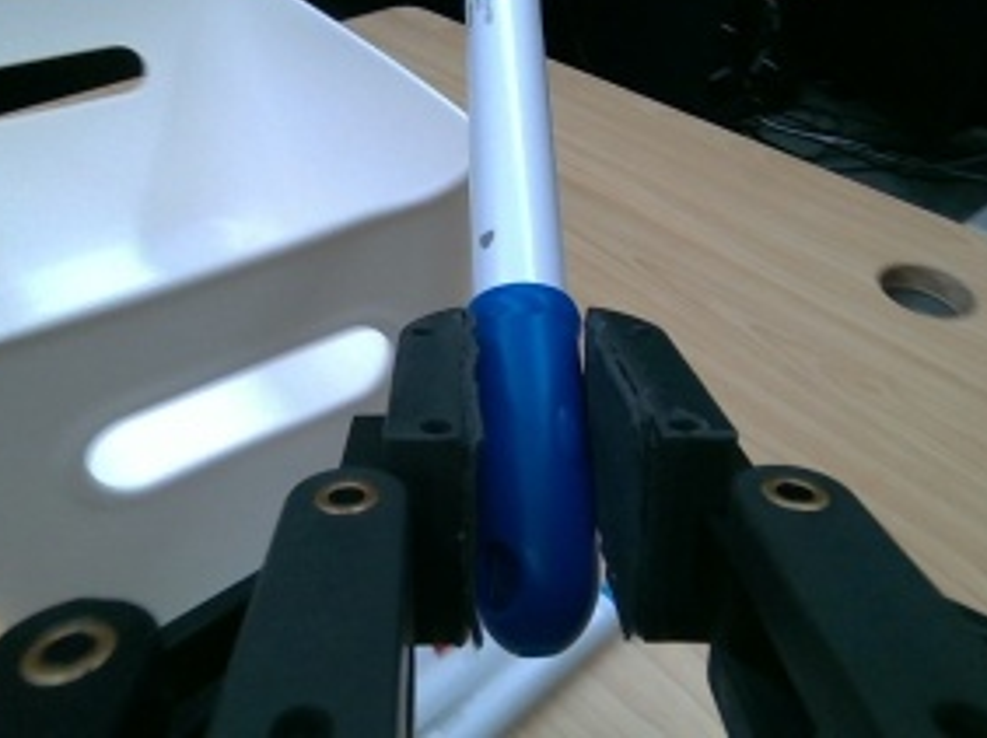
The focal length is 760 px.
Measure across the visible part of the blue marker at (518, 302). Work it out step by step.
Physical size: about 1.4 cm
Opposite edges: (474, 303), (571, 301)
Size in pixels = sqrt((571 - 474)^2 + (303 - 301)^2) = 97 px
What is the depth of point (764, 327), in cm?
38.7
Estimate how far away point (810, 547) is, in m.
0.06
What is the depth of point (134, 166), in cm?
39.7
